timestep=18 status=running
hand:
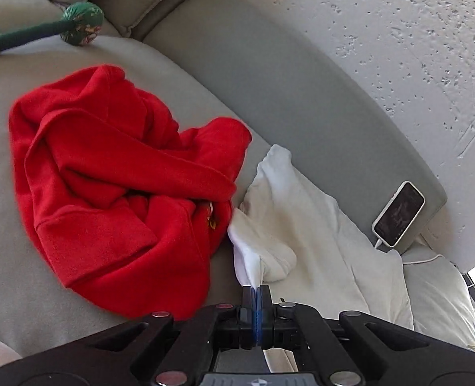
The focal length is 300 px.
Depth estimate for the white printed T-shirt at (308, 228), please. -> Around 0.479 m.
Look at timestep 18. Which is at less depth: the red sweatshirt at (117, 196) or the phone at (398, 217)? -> Pretty sure it's the red sweatshirt.
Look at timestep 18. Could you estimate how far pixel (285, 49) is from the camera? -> Roughly 0.655 m.
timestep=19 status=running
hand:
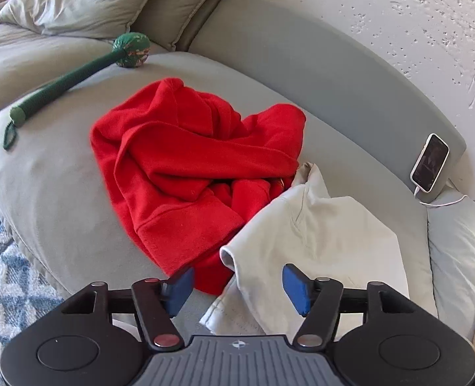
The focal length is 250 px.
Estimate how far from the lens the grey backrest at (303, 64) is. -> 0.580 m from the camera.
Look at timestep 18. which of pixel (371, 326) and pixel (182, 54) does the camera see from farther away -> Probably pixel (182, 54).
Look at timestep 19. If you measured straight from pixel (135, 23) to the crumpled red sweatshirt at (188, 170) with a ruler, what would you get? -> ~0.652 m
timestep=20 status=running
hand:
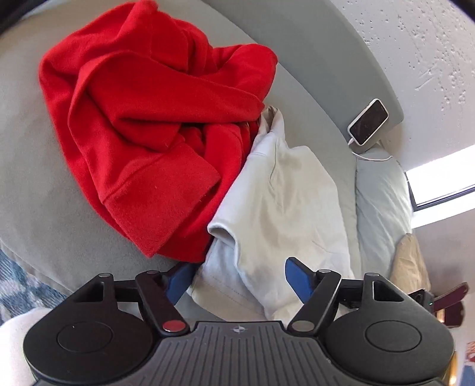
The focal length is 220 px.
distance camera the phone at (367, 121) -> Depth: 0.565 m.
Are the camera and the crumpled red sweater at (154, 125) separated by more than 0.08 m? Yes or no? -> Yes
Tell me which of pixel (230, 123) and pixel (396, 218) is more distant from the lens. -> Pixel (396, 218) sits farther back.
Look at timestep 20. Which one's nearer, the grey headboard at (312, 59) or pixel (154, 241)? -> pixel (154, 241)
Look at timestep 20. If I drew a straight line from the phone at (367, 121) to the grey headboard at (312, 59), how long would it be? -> About 0.259 m, straight-line.
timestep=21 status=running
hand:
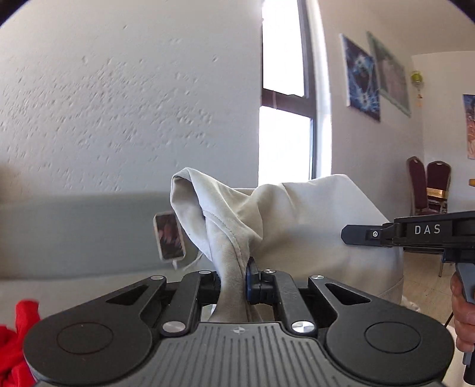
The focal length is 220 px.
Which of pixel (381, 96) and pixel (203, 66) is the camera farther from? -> Farther: pixel (381, 96)
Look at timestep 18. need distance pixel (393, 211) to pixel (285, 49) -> I'd say 0.471 m.
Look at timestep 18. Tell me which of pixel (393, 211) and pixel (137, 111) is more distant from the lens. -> pixel (393, 211)
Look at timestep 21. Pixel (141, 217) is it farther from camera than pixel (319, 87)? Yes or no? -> No
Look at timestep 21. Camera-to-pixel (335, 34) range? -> It's 1.003 m away.
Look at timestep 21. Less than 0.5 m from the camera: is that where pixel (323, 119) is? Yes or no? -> No
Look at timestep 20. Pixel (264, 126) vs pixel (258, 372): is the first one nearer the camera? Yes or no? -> No
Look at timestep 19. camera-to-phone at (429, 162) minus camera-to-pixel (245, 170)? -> By about 0.279 m.
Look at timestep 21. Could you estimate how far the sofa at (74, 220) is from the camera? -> Its depth is about 0.530 m.
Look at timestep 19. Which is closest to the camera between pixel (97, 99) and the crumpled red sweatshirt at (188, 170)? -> The crumpled red sweatshirt at (188, 170).
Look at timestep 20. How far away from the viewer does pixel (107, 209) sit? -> Approximately 0.104 m.
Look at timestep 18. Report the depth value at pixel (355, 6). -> About 0.649 m from the camera.
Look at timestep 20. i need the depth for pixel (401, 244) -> Roughly 0.465 m.
